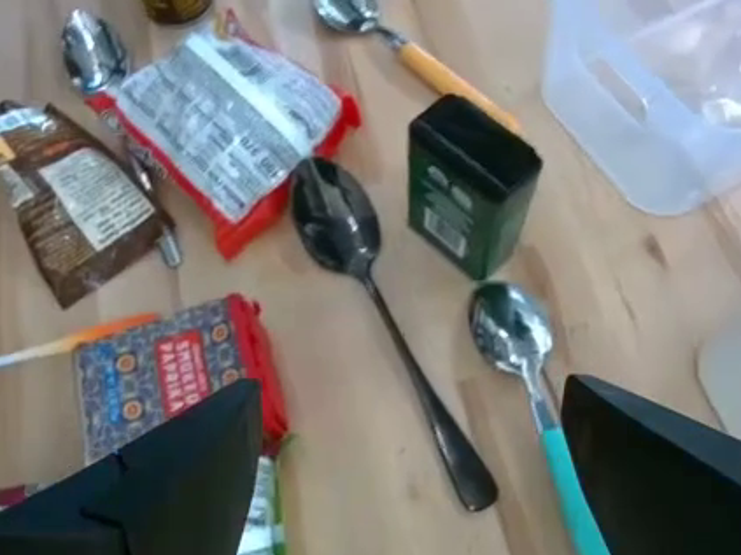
In this image, the closer of the dark green tin at column 473, row 167 and the teal-handled steel spoon at column 524, row 351 to the gripper's fingertips is the dark green tin.
Moving the teal-handled steel spoon at column 524, row 351 over to the black spoon at column 340, row 221 requires a horizontal shift in the frame to the left.
In this shot, the vertical image direction of the teal-handled steel spoon at column 524, row 351 with respect to the black spoon at column 340, row 221 is down.
